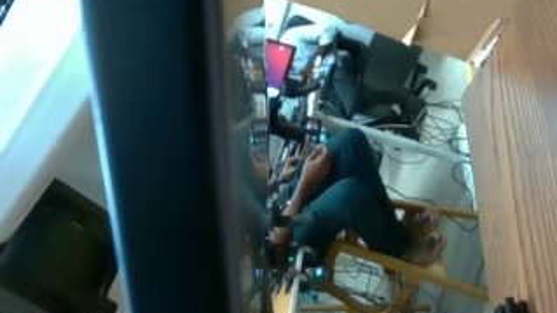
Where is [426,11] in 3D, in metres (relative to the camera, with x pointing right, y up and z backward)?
(0.195, 0.191, -0.754)

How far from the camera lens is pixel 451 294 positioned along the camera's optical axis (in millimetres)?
2226

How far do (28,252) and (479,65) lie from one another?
65.8 centimetres

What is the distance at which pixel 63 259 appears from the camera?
32.9 cm

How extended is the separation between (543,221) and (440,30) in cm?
33.6

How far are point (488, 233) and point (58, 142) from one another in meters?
0.494

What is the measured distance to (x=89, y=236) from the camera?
35.0 centimetres

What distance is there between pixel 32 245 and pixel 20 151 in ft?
0.258

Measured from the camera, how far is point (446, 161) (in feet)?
9.640

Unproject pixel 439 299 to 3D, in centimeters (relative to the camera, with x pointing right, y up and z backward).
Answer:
(65.7, -58.6, -230.3)

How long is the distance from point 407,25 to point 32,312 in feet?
2.024

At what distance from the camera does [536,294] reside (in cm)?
49.7

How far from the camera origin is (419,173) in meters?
2.986

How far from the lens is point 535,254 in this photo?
0.517 m

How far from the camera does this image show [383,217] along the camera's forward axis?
2.186 metres

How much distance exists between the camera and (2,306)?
0.986 ft

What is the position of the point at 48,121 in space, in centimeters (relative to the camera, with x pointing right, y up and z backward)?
(-10.5, 1.6, -25.8)
